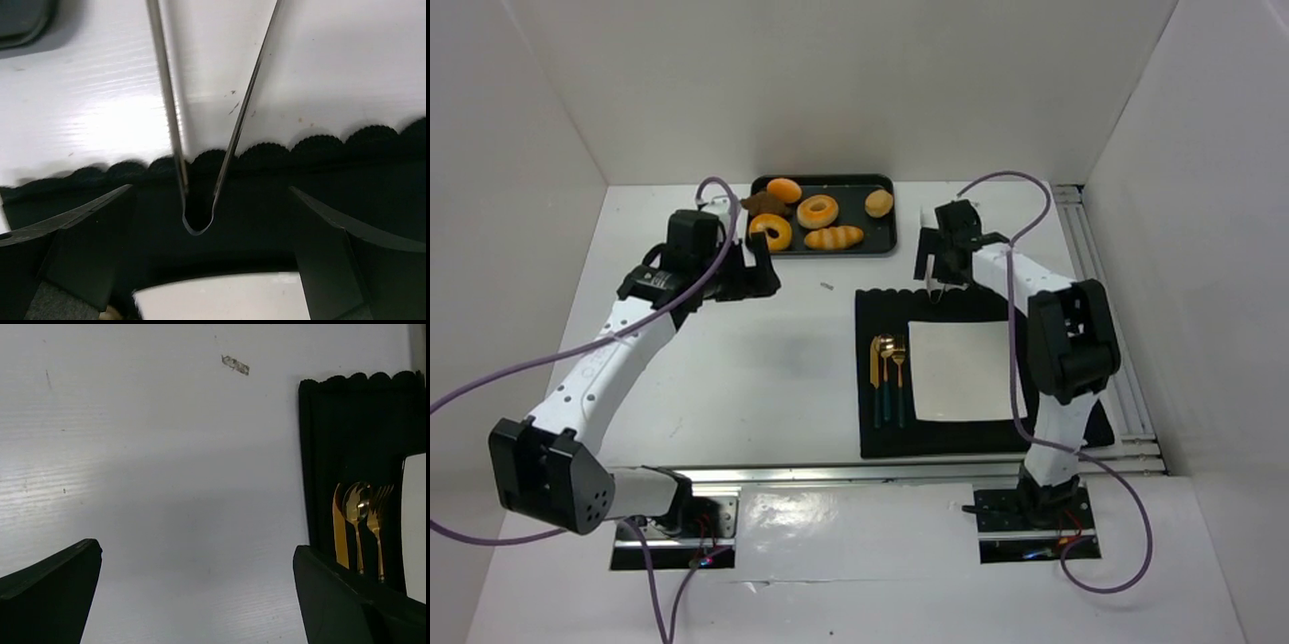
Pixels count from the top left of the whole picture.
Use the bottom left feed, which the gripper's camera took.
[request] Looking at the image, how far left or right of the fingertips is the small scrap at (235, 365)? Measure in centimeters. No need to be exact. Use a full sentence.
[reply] Centering the tool tip on the small scrap at (235, 365) calls for a sideways translation of 3 cm right.
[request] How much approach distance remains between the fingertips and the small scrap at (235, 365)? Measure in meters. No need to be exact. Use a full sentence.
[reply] The along-axis distance from the fingertips to the small scrap at (235, 365) works out to 0.25 m.
